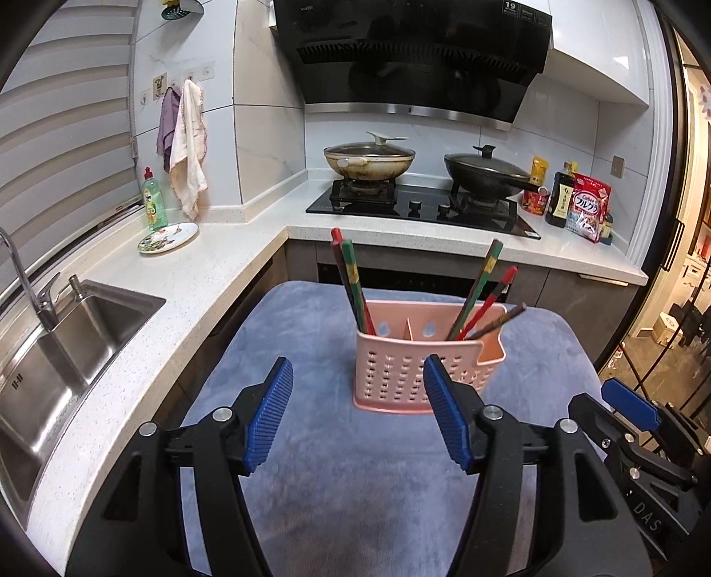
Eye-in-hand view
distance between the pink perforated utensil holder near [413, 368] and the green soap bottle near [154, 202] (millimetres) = 917
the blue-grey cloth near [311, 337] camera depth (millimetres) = 455
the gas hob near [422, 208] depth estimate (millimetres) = 846
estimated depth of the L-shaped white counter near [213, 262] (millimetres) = 551
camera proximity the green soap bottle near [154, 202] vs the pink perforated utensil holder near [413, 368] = pink perforated utensil holder
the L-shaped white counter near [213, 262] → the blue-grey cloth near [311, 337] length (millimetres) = 297
